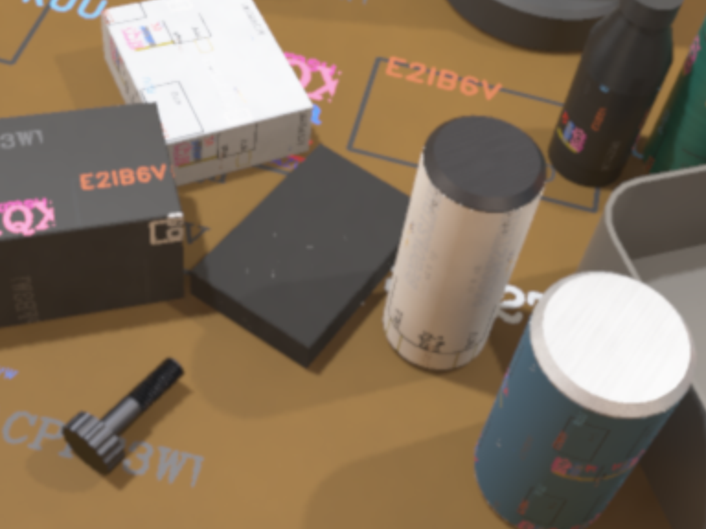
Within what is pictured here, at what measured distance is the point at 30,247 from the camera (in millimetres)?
492

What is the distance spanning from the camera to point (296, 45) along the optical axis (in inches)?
26.45

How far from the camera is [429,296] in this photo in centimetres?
49.8

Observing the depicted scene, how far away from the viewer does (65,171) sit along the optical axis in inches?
20.01

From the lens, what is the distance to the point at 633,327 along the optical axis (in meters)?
0.426
